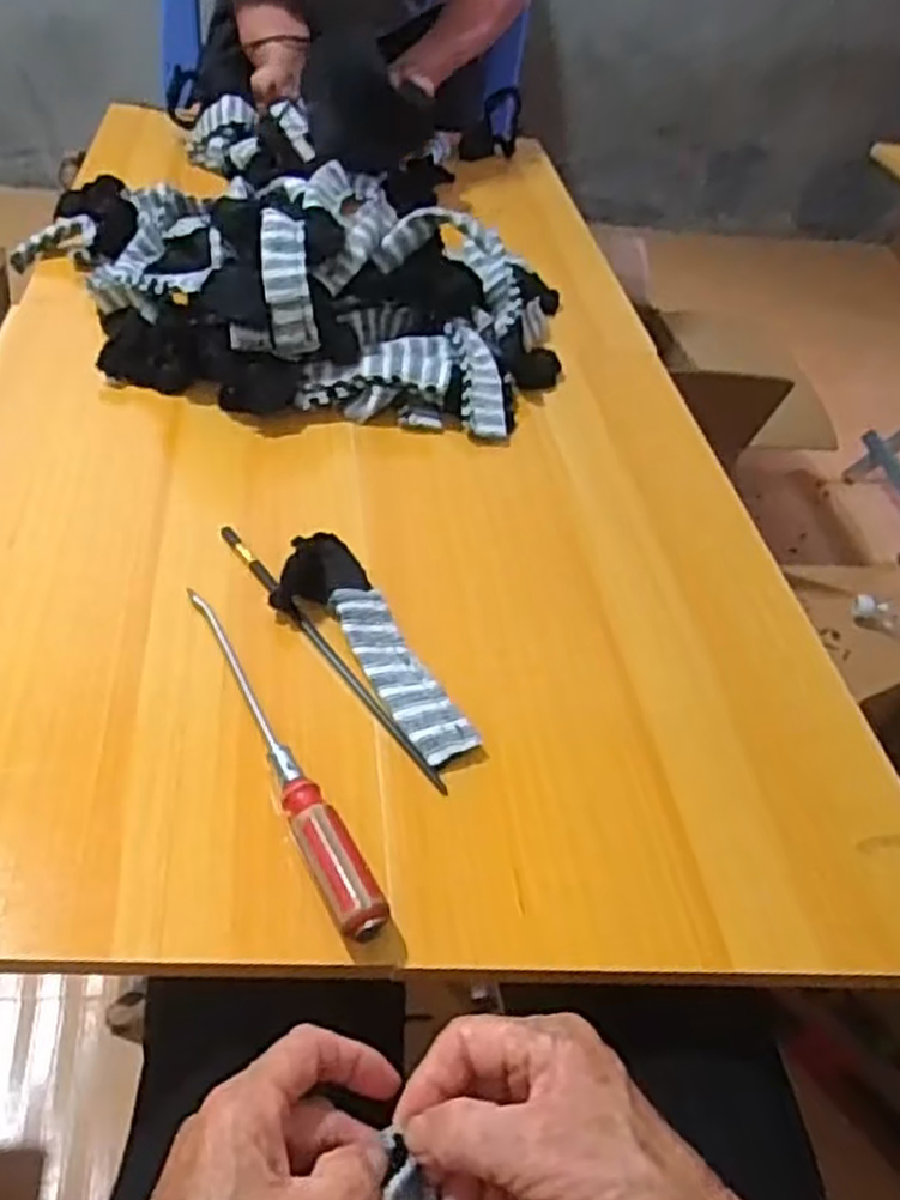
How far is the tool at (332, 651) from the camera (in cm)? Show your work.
Edges: (221, 529), (446, 789)
True size across the view ≈ 20.6 cm
Size in pixels = sqrt((446 - 221)^2 + (789 - 529)^2) = 344 px
Focal length ≈ 910 px
Distance from the camera = focal length * true size / size in pixels = 910 * 20.6 / 344 = 54.5 cm
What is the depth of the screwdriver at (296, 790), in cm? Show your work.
Edges: (194, 589), (371, 940)
True size across the view ≈ 20.7 cm
Size in pixels = sqrt((371 - 194)^2 + (940 - 589)^2) = 393 px
Distance from the camera = focal length * true size / size in pixels = 910 * 20.7 / 393 = 47.9 cm
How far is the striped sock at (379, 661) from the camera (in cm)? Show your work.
Edges: (290, 551), (479, 749)
True size across the view ≈ 16.2 cm
Size in pixels = sqrt((479 - 290)^2 + (749 - 551)^2) = 274 px
Distance from the camera = focal length * true size / size in pixels = 910 * 16.2 / 274 = 53.8 cm
